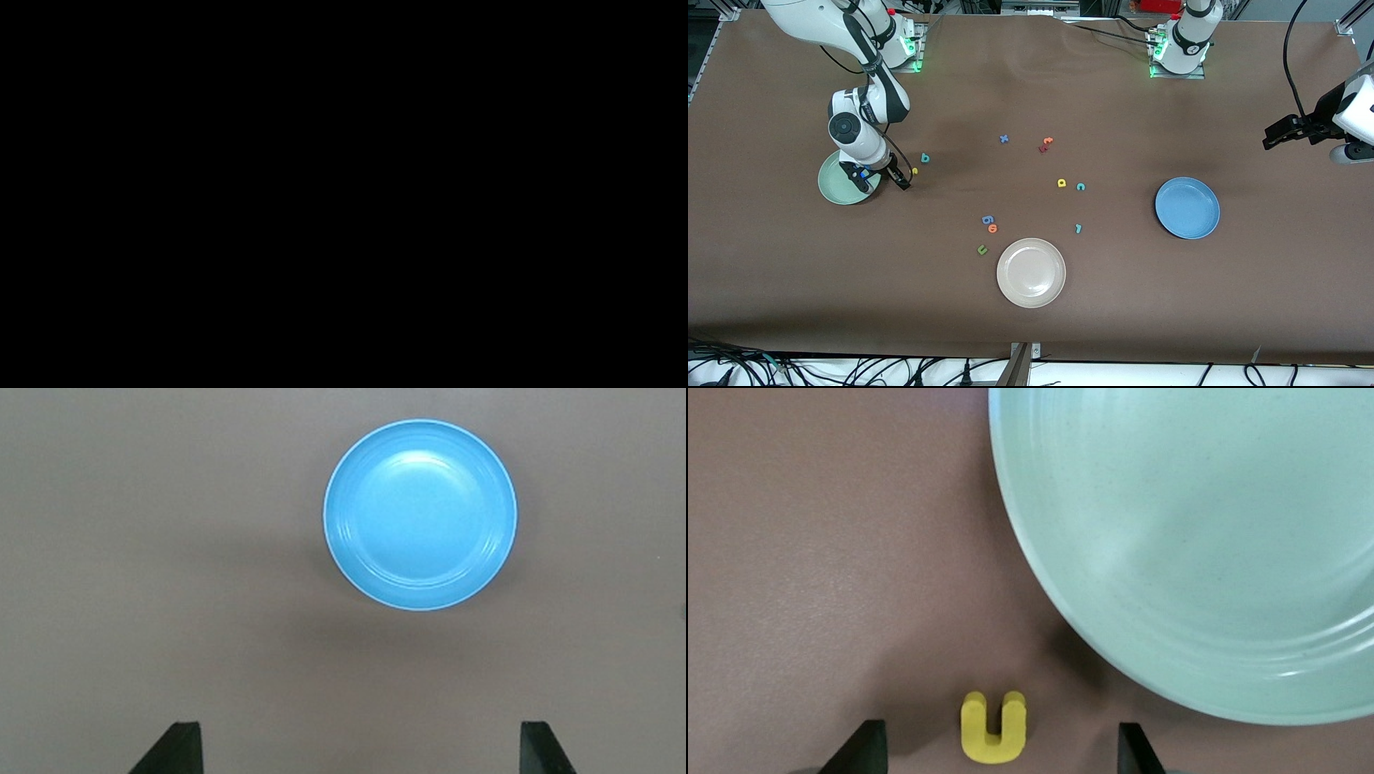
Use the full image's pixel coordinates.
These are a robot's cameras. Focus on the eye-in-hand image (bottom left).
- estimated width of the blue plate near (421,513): 198 mm
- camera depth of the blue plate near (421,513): 569 mm
